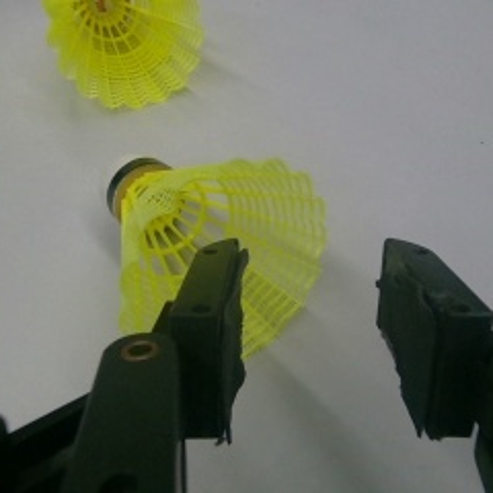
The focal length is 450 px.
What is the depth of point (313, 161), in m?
0.193
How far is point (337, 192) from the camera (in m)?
0.183
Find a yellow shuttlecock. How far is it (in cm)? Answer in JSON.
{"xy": [126, 42], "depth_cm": 22.5}
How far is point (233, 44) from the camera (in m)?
0.244
